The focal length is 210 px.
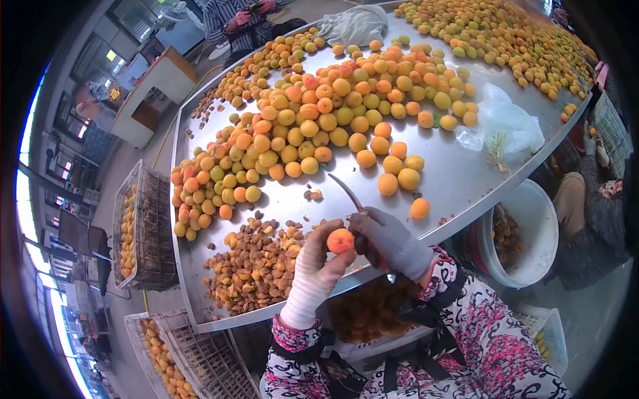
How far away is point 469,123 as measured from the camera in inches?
15.97

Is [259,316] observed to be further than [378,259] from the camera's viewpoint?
Yes

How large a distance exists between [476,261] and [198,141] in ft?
3.654

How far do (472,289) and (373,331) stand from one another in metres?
0.382

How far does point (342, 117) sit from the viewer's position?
46.0 centimetres

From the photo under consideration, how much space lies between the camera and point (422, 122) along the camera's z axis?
0.429 m

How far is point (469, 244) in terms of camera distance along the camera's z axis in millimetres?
536

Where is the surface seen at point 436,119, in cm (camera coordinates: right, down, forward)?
(28.9, -22.8, 45.7)

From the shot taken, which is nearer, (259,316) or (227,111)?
(259,316)

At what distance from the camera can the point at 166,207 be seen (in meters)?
0.695

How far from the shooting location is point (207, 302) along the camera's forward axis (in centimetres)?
47.4

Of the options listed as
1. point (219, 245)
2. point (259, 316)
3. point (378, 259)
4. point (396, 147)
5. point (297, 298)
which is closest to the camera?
point (297, 298)

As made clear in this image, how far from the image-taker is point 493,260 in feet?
1.217

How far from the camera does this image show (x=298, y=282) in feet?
0.882

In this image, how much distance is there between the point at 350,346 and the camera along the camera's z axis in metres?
0.526

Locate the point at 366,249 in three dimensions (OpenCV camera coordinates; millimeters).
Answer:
(57, 68, 301)

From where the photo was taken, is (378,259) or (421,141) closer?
(378,259)

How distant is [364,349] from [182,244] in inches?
25.17

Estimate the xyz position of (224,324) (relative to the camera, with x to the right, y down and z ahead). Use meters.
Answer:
(-0.255, 0.296, 0.390)

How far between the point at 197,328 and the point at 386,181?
639mm

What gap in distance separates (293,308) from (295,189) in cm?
30.7

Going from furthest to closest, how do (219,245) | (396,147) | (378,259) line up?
(219,245)
(396,147)
(378,259)

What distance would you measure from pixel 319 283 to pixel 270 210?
294 millimetres
